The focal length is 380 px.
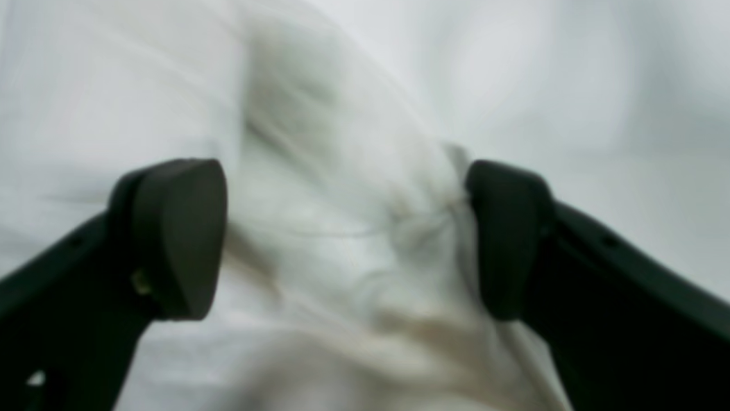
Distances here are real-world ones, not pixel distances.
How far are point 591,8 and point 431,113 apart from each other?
56 millimetres

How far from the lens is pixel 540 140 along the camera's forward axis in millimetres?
121

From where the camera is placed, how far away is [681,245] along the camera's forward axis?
112 millimetres

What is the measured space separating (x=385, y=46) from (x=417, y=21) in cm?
1.3

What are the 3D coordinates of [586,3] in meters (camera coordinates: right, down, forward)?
(0.067, -0.061, 0.120)

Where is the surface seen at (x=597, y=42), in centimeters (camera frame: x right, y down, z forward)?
(7.0, -4.9, 11.8)

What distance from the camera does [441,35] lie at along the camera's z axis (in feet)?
0.420

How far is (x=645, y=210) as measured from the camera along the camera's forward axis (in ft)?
0.377

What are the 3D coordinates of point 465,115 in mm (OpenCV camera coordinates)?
(32, -29, 125)

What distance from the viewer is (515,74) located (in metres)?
0.123

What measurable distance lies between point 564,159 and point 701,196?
0.120 feet

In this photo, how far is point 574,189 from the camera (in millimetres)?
119

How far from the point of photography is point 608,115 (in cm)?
11.7

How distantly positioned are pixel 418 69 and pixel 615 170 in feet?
0.221

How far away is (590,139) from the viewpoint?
118 mm

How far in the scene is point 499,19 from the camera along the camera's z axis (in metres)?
0.124
